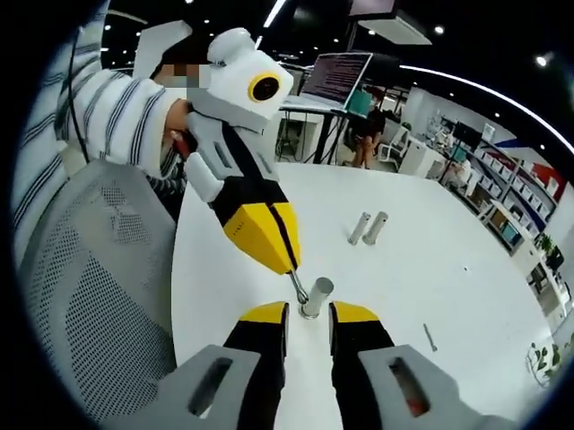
Behind point (215, 127), at a greater camera distance, sits point (369, 188), by 41.1 cm.
Point (419, 124) is at a depth of 439.1 cm.
Point (326, 364) appears at a camera distance of 16.3 cm.
The direct distance between point (215, 127) and the short upright metal pin at pixel (316, 296) works out to 17.5 cm.
Seen from the camera, point (184, 221) lies further off than the short upright metal pin at pixel (316, 296) by about 10.6 cm.
